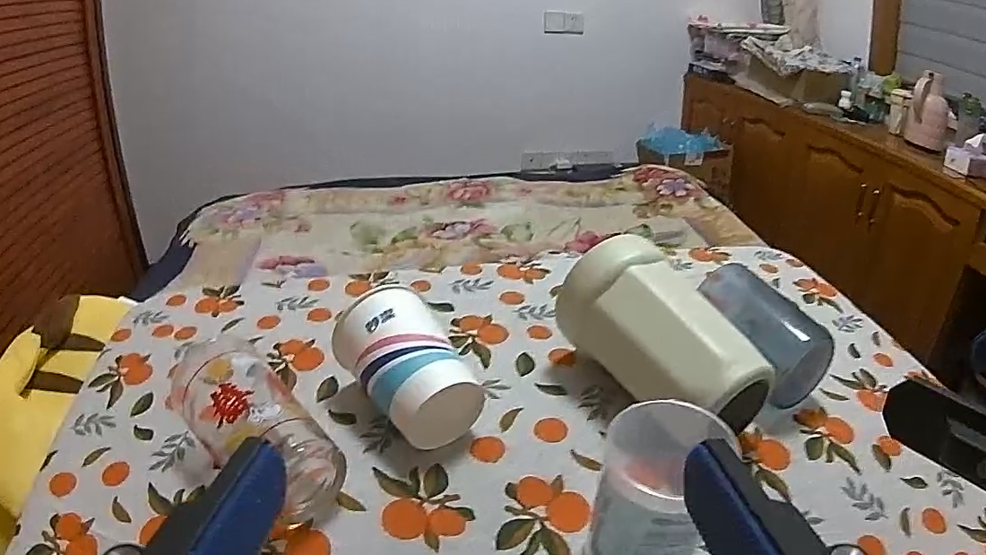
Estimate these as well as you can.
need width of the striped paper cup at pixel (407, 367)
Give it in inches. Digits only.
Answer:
2.3
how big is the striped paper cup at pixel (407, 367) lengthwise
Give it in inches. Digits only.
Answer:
4.1
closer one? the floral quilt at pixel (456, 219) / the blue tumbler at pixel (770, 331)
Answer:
blue tumbler
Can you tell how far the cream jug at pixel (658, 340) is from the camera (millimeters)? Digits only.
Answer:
305
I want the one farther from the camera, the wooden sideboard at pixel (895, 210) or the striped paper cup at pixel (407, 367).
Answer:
wooden sideboard
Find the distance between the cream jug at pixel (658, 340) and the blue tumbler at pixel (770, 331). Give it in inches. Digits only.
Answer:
3.7
